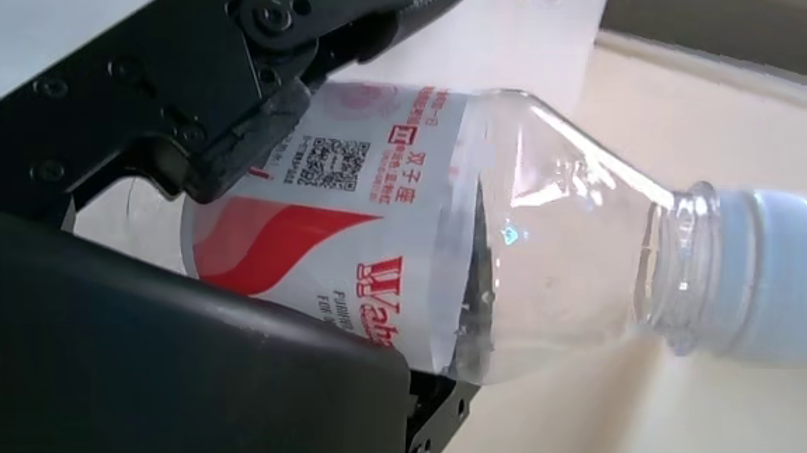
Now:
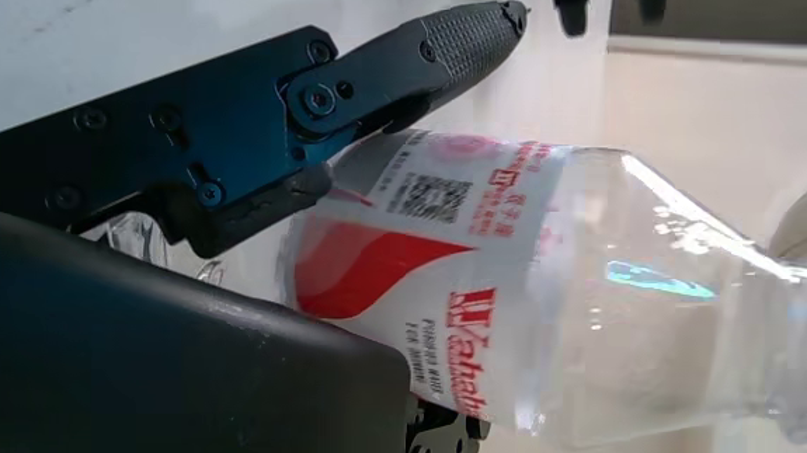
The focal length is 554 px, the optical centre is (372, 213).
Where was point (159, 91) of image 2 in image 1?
on the gripper
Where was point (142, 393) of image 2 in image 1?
on the gripper
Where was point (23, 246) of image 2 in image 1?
on the gripper
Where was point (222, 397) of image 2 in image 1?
on the gripper
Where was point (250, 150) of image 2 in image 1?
moved
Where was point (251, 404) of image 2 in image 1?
on the gripper
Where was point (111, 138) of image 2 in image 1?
on the gripper
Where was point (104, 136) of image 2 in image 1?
on the gripper
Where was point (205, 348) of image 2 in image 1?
on the gripper
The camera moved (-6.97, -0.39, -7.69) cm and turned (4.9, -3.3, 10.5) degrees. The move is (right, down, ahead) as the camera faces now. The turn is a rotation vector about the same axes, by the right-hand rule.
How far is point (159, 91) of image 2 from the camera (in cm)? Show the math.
In image 1: it moves with the camera, so can't triangulate
Estimated depth ≈ 7.0 cm
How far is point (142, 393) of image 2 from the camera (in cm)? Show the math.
In image 1: it moves with the camera, so can't triangulate
Estimated depth ≈ 5.6 cm
